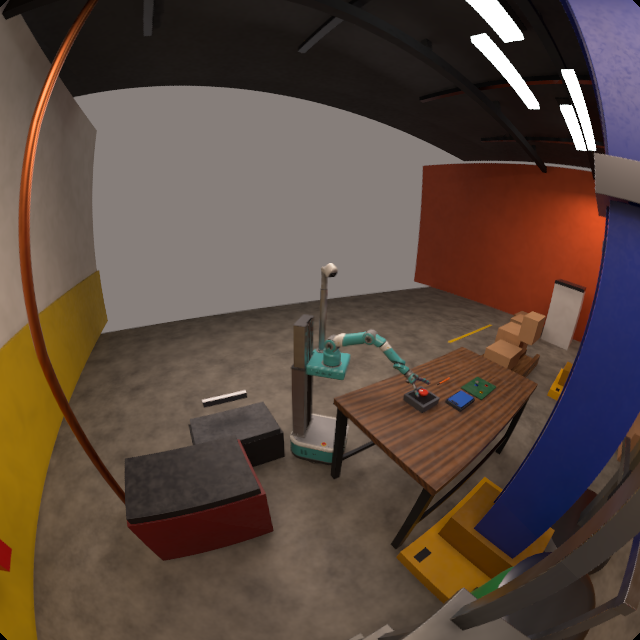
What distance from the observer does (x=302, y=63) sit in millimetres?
2730

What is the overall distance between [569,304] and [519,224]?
2846mm

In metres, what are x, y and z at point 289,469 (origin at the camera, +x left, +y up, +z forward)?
(0.262, -1.283, 2.061)

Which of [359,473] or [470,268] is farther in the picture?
[470,268]

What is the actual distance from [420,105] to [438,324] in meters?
4.621

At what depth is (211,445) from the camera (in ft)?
5.003

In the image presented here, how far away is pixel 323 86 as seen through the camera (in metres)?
3.500

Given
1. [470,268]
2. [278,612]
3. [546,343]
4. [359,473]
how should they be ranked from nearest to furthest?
[278,612] < [359,473] < [546,343] < [470,268]

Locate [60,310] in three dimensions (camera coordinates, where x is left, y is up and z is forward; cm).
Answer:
(357.9, 13.1, 249.0)

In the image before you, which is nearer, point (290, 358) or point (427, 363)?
point (427, 363)

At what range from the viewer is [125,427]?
7.244 ft

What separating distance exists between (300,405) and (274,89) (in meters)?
5.142

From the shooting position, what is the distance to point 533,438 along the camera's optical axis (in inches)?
85.64

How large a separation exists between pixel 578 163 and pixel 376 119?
211.49 inches

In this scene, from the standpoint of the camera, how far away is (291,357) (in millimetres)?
3963

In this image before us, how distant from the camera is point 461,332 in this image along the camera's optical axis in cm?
509.8

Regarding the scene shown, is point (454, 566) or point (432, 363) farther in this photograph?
point (432, 363)

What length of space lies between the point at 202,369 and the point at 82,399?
1816mm

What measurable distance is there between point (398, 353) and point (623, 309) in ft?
12.251

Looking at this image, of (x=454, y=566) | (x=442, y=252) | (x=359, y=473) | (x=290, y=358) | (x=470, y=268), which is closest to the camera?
(x=454, y=566)

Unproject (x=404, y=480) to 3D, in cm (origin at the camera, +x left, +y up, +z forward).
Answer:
(-72.0, -136.8, 194.0)

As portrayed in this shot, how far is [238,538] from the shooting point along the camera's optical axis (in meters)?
1.330

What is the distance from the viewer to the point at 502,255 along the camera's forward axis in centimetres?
644.9
